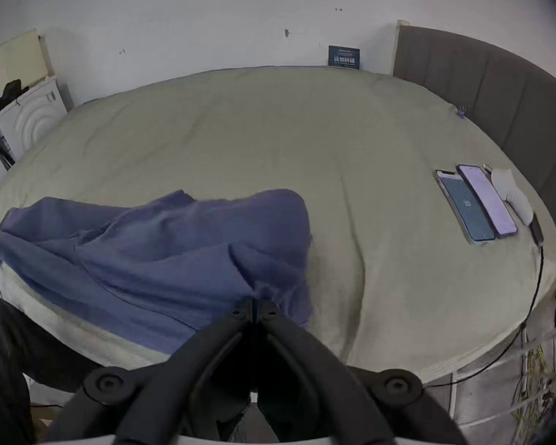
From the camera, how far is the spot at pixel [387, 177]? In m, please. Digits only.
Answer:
0.274
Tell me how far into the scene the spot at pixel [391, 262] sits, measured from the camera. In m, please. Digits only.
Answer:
0.194
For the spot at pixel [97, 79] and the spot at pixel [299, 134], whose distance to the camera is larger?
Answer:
spot at pixel [97, 79]
